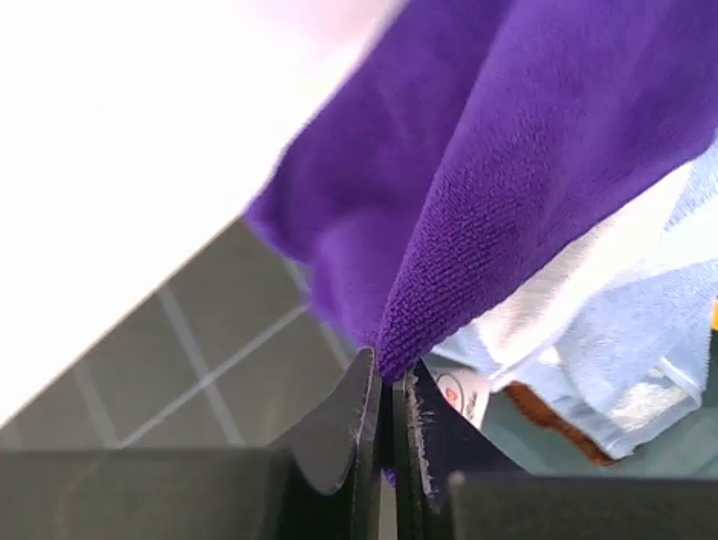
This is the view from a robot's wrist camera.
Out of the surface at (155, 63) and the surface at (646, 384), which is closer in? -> The surface at (646, 384).
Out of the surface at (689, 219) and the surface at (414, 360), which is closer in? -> The surface at (414, 360).
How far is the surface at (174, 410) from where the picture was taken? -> Approx. 45.0cm.
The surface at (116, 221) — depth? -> Approx. 40.9cm.
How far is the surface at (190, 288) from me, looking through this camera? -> Approx. 45.0cm.
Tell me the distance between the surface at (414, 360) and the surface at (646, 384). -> Approx. 18.7cm.
